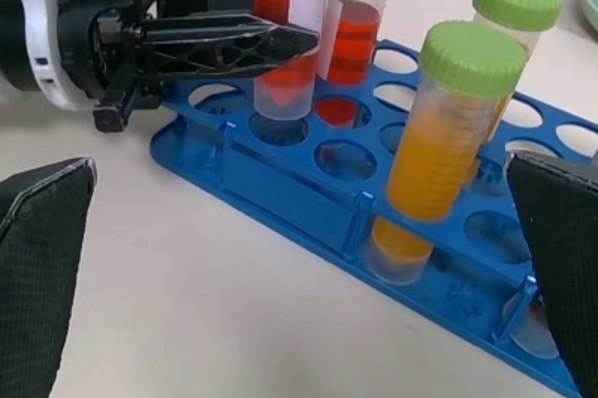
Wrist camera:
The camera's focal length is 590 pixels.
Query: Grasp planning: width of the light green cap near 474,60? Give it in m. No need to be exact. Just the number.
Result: 0.03
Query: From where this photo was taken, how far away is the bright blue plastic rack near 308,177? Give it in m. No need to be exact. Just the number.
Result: 0.26
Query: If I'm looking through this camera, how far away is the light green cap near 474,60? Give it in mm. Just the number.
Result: 193
